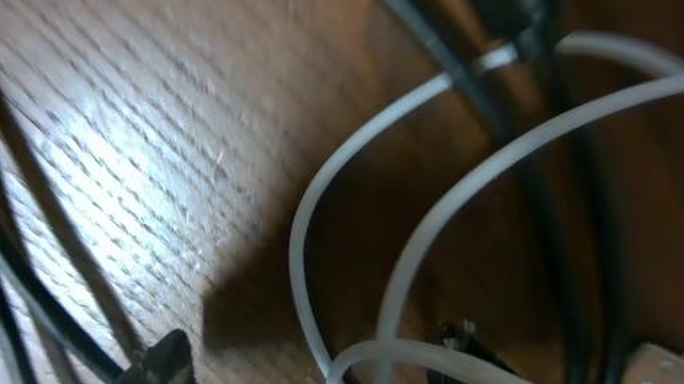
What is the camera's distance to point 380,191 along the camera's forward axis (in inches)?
3.64

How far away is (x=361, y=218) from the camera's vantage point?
3.70 inches

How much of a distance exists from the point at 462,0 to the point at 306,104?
32mm

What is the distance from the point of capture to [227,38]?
8.3 cm

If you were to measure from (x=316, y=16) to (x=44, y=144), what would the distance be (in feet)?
0.189

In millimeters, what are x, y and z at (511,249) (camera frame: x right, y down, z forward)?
(34, 12, 97)

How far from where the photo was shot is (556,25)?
84mm

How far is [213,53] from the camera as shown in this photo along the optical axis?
8.4 cm

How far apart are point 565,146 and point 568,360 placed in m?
0.047

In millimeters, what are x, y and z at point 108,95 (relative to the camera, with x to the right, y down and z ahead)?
(-44, -18, 85)

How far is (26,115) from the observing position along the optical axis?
0.086m

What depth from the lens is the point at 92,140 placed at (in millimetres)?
88

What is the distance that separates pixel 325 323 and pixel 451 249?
31 millimetres

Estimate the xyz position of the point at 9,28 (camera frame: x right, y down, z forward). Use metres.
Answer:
(-0.060, -0.030, 0.081)

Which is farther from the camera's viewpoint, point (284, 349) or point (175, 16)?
point (284, 349)

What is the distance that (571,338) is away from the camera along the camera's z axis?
0.334 ft

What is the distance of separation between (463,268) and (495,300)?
10mm

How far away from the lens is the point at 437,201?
9.3 cm

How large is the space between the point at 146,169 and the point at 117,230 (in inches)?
0.58
